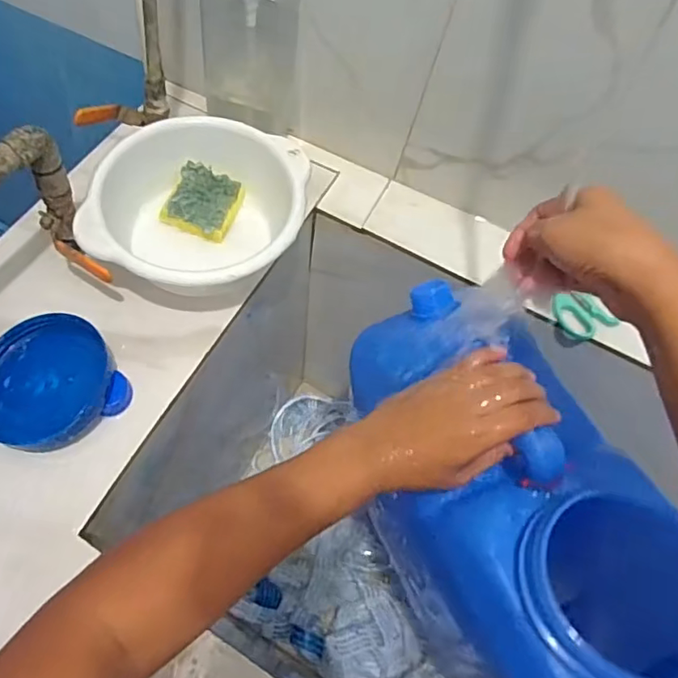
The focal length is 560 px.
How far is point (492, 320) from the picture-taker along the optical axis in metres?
0.441

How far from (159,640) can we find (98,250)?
314mm

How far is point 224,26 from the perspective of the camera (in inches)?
22.43

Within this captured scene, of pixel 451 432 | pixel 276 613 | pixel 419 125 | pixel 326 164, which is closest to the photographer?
pixel 451 432

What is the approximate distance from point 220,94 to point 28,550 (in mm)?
499

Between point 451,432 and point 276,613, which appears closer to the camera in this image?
point 451,432

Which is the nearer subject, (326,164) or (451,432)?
(451,432)

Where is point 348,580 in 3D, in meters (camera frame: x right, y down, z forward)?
(0.005, 0.342, 0.840)

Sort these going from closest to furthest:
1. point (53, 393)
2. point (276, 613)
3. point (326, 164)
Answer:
point (53, 393) < point (326, 164) < point (276, 613)

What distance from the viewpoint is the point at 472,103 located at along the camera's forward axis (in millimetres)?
557

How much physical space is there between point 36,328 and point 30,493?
5.77 inches

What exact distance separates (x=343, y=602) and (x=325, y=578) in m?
0.039

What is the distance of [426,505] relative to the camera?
1.610ft

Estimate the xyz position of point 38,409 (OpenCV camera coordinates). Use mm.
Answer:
(-265, 63, 465)

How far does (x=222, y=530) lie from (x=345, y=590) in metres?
0.558

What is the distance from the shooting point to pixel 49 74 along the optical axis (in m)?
0.861

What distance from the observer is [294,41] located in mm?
571

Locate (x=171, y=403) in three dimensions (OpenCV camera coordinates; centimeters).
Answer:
(-15.8, 6.0, 51.2)

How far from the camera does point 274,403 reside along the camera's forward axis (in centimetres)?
96.9

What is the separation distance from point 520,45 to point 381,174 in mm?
210

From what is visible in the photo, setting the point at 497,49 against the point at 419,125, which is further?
the point at 419,125

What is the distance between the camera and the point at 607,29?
1.491 ft

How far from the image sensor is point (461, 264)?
2.032ft
